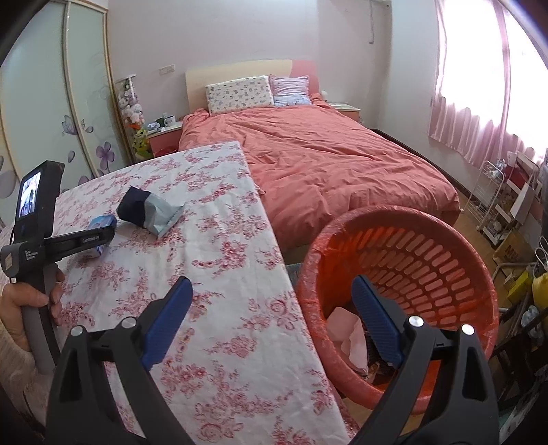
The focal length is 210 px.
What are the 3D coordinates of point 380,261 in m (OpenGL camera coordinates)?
(0.190, -0.066, -0.333)

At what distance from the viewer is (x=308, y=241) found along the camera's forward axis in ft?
2.275

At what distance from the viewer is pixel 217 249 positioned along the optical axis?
224 mm

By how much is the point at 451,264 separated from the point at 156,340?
1.221 feet

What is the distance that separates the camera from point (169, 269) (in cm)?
20.4

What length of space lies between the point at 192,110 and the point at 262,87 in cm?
78.8

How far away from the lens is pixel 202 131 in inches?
57.03

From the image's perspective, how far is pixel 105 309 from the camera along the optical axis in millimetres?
159

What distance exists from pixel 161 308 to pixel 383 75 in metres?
3.434

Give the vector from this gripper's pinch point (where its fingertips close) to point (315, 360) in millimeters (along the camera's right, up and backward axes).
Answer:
(32, -69, -5)

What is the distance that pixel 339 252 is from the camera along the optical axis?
26.1cm

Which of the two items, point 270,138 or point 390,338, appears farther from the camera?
point 270,138

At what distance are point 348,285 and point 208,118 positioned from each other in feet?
6.258

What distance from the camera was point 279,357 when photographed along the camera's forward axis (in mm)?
139

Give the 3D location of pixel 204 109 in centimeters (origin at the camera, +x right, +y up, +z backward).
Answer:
(-72.2, 121.6, -192.0)

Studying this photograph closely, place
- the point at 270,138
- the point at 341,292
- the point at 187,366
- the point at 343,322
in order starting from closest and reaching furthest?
the point at 187,366 → the point at 343,322 → the point at 341,292 → the point at 270,138

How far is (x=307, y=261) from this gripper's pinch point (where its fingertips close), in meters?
0.094

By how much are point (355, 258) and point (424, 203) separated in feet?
2.357

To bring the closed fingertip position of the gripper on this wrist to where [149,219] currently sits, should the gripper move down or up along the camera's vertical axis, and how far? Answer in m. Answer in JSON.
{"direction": "up", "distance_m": 0.042}

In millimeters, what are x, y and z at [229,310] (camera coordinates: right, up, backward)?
(-38, -76, -170)

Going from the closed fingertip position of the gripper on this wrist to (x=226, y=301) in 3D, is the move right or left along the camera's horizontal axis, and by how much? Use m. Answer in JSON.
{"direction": "left", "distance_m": 0.043}

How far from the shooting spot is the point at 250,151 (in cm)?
105.3

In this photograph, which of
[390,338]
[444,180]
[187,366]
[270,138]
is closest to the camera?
[390,338]

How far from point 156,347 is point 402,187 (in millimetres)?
932

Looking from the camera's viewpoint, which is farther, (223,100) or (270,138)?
(223,100)

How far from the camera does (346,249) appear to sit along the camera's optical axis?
0.924 ft

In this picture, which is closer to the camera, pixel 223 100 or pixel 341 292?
pixel 341 292
